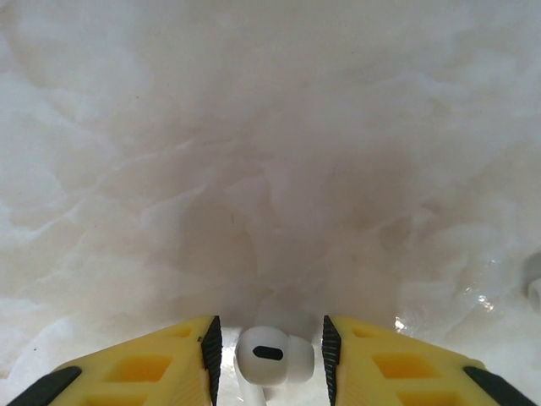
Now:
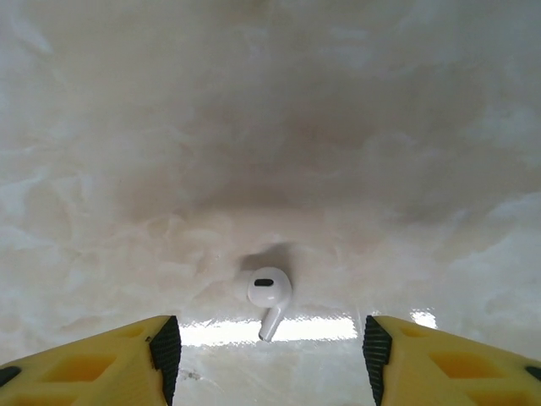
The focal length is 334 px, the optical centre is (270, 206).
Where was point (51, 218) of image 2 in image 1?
[223, 242]
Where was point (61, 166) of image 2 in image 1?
[236, 160]
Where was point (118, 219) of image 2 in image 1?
[331, 229]
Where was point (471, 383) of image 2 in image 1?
on the gripper
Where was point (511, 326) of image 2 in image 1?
out of view
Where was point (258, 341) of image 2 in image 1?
out of view
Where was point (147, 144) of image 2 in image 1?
[378, 105]
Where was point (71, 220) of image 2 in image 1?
[254, 241]
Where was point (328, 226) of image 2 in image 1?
out of view
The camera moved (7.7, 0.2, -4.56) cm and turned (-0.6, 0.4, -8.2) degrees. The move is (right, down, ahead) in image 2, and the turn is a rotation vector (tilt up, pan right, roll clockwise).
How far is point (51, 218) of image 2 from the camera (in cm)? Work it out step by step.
Match in image 1: (223, 242)
Lens distortion: small
Corrected for the turn = (223, 242) rotated by (0.6, -0.4, 8.2) degrees = (216, 231)
Shift in x = 216 - 51 = 165 px
Pixels from centre = 216 - 270 = -54 px
Depth = (focal length · move right - pixels from centre · move ahead) / shift = (334 · 7.7 - (-54) · (-4.56)) / 165 = (2571.8 - 246.24) / 165 = 2325.56 / 165 = 14.1 cm
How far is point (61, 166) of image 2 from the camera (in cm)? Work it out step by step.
Match in image 1: (236, 160)
Lens distortion: small
Corrected for the turn = (236, 160) rotated by (0.6, -0.4, 8.2) degrees = (241, 152)
Shift in x = 241 - 61 = 180 px
Pixels from centre = 241 - 270 = -29 px
Depth = (focal length · move right - pixels from centre · move ahead) / shift = (334 · 7.7 - (-29) · (-4.56)) / 180 = (2571.8 - 132.24) / 180 = 2439.56 / 180 = 13.6 cm
